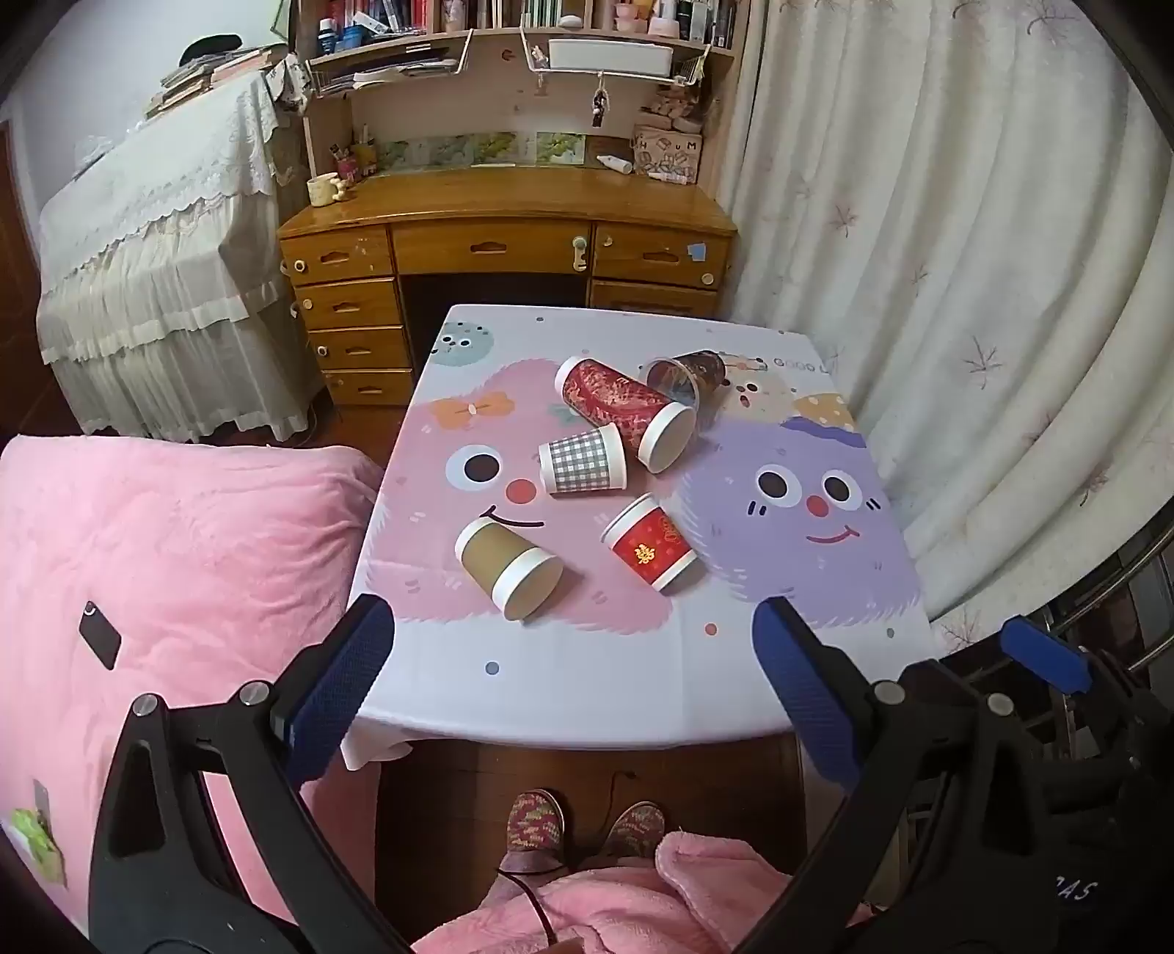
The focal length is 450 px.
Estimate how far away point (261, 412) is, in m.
1.665
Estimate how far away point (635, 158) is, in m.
1.620
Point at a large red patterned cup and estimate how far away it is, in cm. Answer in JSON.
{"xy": [624, 412], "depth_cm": 57.6}
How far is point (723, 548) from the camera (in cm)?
56.0
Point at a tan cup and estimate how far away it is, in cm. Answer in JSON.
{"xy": [507, 567], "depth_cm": 43.7}
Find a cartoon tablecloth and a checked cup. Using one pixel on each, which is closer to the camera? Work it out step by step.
Cartoon tablecloth: pixel (734, 683), depth ~ 44.4 cm
Checked cup: pixel (584, 461), depth ~ 54.7 cm
Depths: 44.4 < 54.7
Answer: cartoon tablecloth
